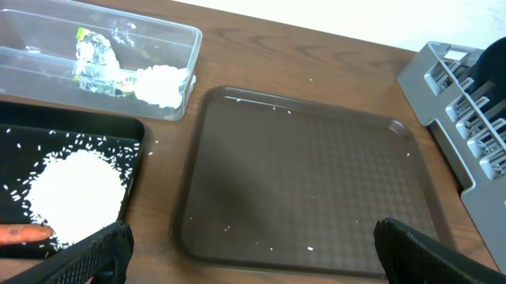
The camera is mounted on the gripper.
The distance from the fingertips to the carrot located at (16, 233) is 31.6 cm.
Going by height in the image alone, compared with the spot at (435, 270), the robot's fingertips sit higher.
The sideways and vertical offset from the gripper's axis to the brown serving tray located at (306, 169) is 8.2 cm right and 14.9 cm down.
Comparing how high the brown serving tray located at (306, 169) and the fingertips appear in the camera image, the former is higher.
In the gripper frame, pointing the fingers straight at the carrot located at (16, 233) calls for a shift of 25.4 cm left and 13.6 cm down.
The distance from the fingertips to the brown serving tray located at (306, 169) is 32.9 cm.
